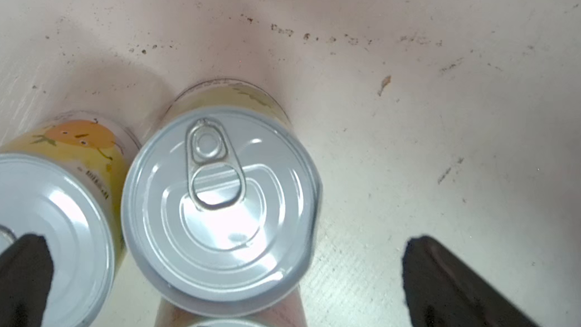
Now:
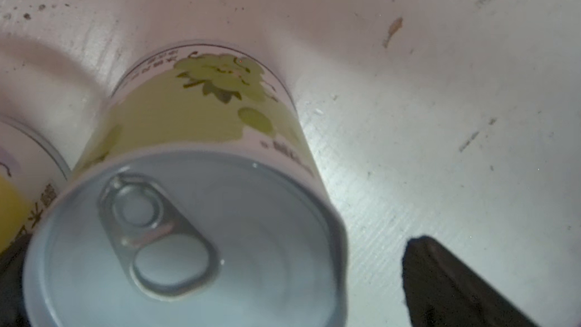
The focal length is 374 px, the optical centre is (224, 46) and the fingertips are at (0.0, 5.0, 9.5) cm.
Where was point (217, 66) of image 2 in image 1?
[255, 92]
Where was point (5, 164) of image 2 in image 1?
[119, 145]
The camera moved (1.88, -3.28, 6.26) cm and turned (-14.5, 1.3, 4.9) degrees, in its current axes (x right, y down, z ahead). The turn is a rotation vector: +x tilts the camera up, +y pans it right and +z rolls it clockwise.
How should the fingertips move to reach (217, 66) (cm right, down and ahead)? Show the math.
In image 1: (255, 92)
Lens distortion: small
Without the rotation = (255, 92) rotated by (14.5, -1.3, -4.9) degrees = (246, -6)
Disparity in y = -6 − 66 = -72 px
Pixels from centre = -6 − 46 = -52 px
Depth = (focal length × move down − pixels from centre × move ahead) / disparity = (374 × (-3.28) − (-52) × 6.26) / (-72) = (-1226.72 − (-325.52)) / (-72) = -901.2 / (-72) = 12.5 cm
Right of the camera = (x − centre x) × depth / focal length = (217 − 224) × 12.5 / 374 = -0.2 cm
Down from the camera = (y − centre y) × depth / focal length = (66 − 46) × 12.5 / 374 = 0.7 cm
Offset = (right, down, depth) − fingertips = (-0.2, 0.7, 12.5) − (0.0, 5.0, 9.5) = (-0.2, -4.3, 3.0) cm
Would the fingertips close on that exact spot? no
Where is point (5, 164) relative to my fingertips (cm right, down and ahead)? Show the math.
In image 1: (119, 145)
Lens distortion: small
Without the rotation = (119, 145) rotated by (14.5, -1.3, -4.9) degrees = (118, 57)
Disparity in x = 118 − 5 = 113 px
Pixels from centre = 118 − 224 = -106 px
Depth = (focal length × move right − pixels from centre × move ahead) / disparity = (374 × 1.88 − (-106) × 6.26) / 113 = (703.12 − (-663.56)) / 113 = 1366.68 / 113 = 12.1 cm
Right of the camera ≈ -7.1 cm
Down from the camera ≈ 3.6 cm
Offset = (right, down, depth) − fingertips = (-7.1, 3.6, 12.1) − (0.0, 5.0, 9.5) = (-7.1, -1.4, 2.6) cm
Would the fingertips close on that exact spot? no
